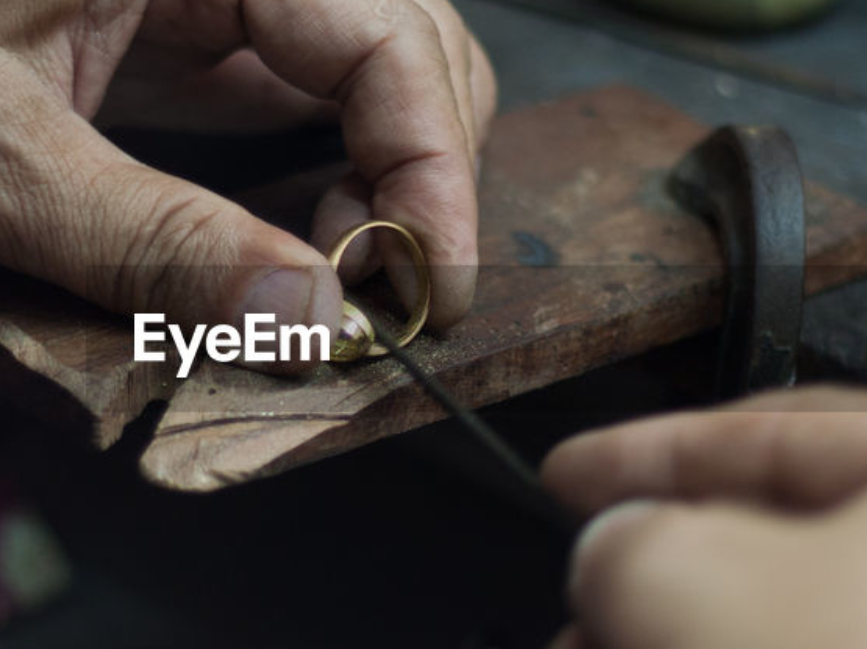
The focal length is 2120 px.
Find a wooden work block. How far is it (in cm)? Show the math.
Location: (514, 336)
Endpoints: (27, 400), (850, 200)
Apparent size = √((850 - 27)² + (400 - 200)²) = 847 px
Physical size ≈ 14.0 cm
Depth = focal length · physical size / apparent size = 2120 · 14.0 / 847 = 35.0 cm
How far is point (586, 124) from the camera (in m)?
0.409
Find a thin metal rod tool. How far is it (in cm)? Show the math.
Location: (491, 442)
Endpoints: (380, 331), (578, 534)
Apparent size = √((578 - 380)² + (534 - 331)²) = 284 px
Physical size ≈ 4.1 cm
Depth = focal length · physical size / apparent size = 2120 · 4.1 / 284 = 30.6 cm
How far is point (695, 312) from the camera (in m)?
0.364
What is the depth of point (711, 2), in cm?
48.4
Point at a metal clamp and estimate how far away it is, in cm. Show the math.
Location: (752, 248)
Endpoints: (738, 127), (766, 386)
Apparent size = √((766 - 738)² + (386 - 127)²) = 261 px
Physical size ≈ 4.4 cm
Depth = focal length · physical size / apparent size = 2120 · 4.4 / 261 = 35.7 cm
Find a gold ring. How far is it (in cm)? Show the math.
Location: (358, 320)
Endpoints: (358, 361), (399, 225)
Apparent size = √((399 - 358)² + (361 - 225)²) = 142 px
Physical size ≈ 2.2 cm
Depth = focal length · physical size / apparent size = 2120 · 2.2 / 142 = 32.8 cm
